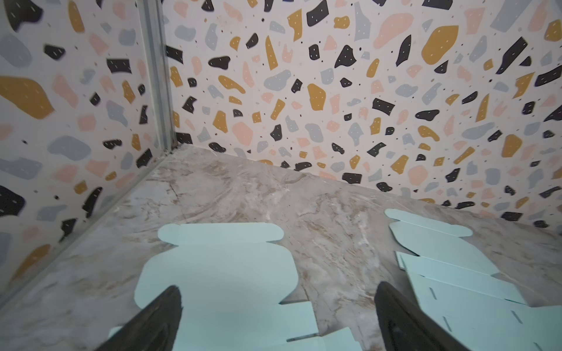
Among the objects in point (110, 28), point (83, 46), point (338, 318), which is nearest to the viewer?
point (338, 318)

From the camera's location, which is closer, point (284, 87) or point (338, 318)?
point (338, 318)

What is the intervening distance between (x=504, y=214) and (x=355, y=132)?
0.529m

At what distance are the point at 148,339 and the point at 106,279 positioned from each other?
10.27 inches

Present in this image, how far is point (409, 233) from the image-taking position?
438 millimetres

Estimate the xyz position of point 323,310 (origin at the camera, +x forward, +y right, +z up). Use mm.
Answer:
(280, 66, -167)

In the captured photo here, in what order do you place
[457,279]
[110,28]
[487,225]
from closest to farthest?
[110,28]
[457,279]
[487,225]

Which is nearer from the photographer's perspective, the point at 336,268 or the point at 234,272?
the point at 234,272

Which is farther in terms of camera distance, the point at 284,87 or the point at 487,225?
the point at 487,225

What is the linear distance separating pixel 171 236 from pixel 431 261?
0.481 m

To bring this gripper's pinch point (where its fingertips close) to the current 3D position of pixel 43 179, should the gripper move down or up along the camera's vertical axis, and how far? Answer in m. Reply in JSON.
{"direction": "up", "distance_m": 0.059}

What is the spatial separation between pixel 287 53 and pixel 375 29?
0.181 meters

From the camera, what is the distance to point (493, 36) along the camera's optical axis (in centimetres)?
38.8

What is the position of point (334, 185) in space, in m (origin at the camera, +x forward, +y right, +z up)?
(0.534, 0.154, -0.002)

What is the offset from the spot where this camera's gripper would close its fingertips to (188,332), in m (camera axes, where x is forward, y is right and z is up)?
(0.137, -0.103, -0.111)

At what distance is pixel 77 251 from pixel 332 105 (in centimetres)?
53.2

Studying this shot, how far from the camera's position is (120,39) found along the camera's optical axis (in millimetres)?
360

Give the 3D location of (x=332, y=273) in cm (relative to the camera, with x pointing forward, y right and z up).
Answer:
(32.7, 9.1, -13.8)

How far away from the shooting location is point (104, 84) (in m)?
0.350

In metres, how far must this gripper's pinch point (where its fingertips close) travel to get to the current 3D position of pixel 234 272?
0.224

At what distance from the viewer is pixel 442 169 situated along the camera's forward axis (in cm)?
54.1

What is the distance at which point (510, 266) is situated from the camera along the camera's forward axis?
433mm

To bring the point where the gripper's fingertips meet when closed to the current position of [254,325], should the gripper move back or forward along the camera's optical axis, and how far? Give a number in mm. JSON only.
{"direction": "forward", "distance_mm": 156}

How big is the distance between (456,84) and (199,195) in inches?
23.58

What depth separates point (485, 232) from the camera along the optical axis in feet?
1.679

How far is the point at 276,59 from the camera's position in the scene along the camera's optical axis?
43.7cm

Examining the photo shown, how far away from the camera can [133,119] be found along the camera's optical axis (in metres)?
0.432
